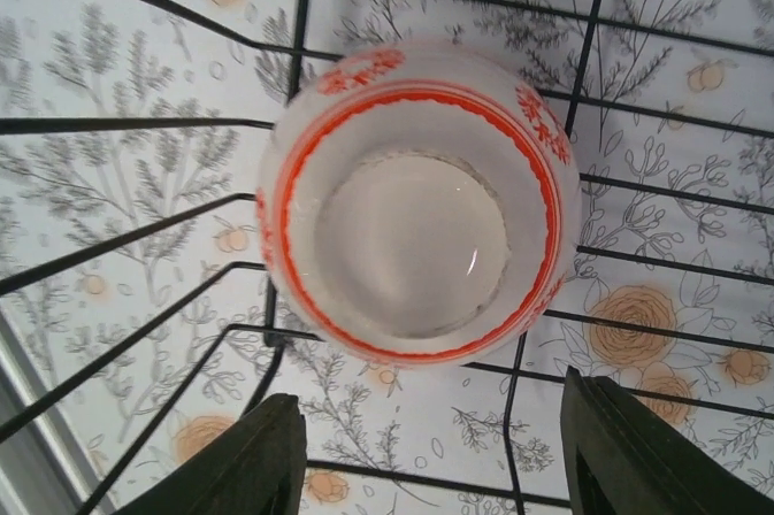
- Tell me the horizontal and vertical moves to align the end effector with the bowl at pixel x=420, y=187.
- left 0.00 m and up 0.03 m
- Quick check: fingertips to the bowl at pixel x=420, y=187, along the approach axis, how far?
- 0.05 m
